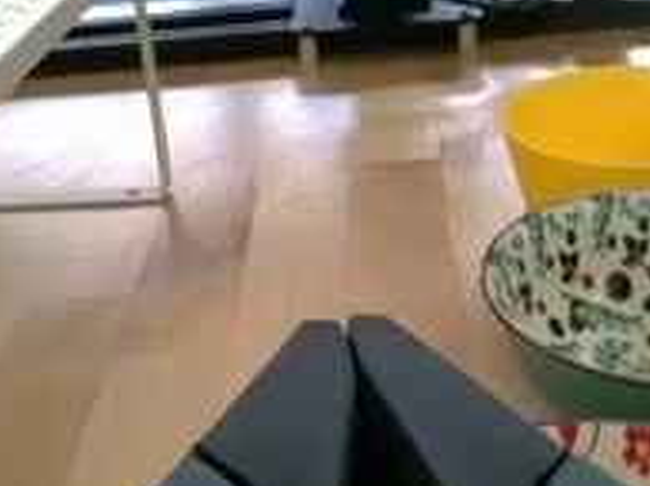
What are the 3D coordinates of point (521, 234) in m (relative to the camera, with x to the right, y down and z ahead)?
(0.068, -0.004, 0.384)

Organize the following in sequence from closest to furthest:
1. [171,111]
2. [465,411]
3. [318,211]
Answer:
1. [465,411]
2. [318,211]
3. [171,111]

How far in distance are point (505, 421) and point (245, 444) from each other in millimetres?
19

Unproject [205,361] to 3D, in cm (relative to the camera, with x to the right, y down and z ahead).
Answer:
(-4.9, 4.7, 43.6)

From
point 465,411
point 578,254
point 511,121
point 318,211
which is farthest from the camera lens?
point 318,211

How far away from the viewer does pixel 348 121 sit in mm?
652

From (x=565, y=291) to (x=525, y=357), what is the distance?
64 millimetres

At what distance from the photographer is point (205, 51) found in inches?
30.25

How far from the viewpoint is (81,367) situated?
17.21 inches

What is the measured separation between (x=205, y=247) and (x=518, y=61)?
0.962 feet

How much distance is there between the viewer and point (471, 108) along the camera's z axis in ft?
2.134

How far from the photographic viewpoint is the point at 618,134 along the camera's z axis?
0.518m

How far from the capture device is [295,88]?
707 mm

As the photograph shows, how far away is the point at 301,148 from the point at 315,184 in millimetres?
54

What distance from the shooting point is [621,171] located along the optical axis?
0.415 m

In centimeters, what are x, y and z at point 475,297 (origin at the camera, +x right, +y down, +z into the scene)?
(6.2, 2.2, 46.2)

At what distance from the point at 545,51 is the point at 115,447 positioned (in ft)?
1.486

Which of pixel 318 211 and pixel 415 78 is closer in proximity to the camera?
pixel 318 211

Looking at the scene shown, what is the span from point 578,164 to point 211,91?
34.4 centimetres

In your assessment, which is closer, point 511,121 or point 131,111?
point 511,121

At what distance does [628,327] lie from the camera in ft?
1.303

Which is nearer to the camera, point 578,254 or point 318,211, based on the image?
point 578,254

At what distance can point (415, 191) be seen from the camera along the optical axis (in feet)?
1.836
